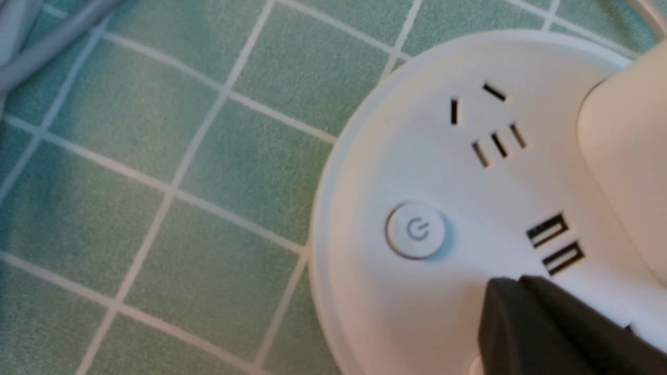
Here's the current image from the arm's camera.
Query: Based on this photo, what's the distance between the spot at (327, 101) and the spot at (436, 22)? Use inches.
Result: Somewhere around 2.0 in.
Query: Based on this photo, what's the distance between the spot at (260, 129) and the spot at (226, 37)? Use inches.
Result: Somewhere around 1.4 in.
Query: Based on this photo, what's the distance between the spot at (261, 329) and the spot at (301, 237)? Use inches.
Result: Somewhere around 1.2 in.
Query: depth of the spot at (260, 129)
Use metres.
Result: The spot at (260, 129) sits about 0.160 m away.
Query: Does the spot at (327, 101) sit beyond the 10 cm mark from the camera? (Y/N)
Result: Y
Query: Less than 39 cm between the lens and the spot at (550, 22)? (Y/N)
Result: Y
